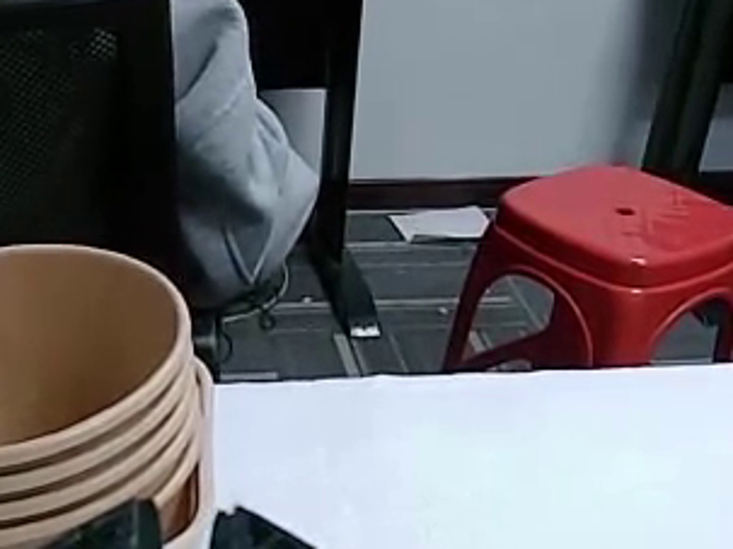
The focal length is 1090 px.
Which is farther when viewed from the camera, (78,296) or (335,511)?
(335,511)

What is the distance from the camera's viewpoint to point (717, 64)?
6.645 ft

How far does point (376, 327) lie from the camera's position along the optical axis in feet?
6.11

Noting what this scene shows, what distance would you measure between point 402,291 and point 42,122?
1420 mm

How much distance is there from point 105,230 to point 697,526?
15.54 inches

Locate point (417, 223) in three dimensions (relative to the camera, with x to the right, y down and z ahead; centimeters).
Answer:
(10.0, -10.1, 224.0)

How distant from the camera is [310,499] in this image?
0.45 m

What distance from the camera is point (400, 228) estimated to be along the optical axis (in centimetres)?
221.6

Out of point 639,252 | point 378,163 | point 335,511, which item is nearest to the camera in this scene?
point 335,511

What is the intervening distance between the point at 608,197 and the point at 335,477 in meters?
1.06

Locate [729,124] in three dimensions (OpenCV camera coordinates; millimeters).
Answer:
(703, -288, 2291)

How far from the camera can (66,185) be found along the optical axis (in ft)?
2.08

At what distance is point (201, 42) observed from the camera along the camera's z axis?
2.108ft

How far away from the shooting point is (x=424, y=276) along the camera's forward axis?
2.04 metres

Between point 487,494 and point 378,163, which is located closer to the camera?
point 487,494

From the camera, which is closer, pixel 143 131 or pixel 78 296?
pixel 78 296

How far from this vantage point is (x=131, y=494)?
0.19 meters

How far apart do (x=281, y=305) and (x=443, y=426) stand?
1.44 metres

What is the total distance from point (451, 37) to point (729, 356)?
902 millimetres

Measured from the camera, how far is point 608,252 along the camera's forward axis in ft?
4.35

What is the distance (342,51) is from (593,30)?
567 mm

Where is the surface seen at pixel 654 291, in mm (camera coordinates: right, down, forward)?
(329, 22, 1319)

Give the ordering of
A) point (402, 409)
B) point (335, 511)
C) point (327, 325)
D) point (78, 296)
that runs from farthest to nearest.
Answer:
point (327, 325) > point (402, 409) > point (335, 511) > point (78, 296)
